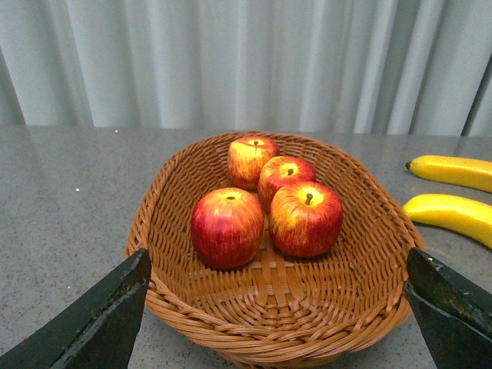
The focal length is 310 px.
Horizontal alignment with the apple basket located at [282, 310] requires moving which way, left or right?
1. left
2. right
2
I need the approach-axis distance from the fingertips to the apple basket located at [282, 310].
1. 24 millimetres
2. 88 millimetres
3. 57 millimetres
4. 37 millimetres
2
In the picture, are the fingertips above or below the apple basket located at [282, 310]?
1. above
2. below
1
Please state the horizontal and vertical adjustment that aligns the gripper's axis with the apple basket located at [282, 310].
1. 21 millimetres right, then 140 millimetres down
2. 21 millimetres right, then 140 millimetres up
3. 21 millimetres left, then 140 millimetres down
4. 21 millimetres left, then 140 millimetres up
1
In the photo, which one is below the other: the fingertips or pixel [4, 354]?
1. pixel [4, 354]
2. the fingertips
1
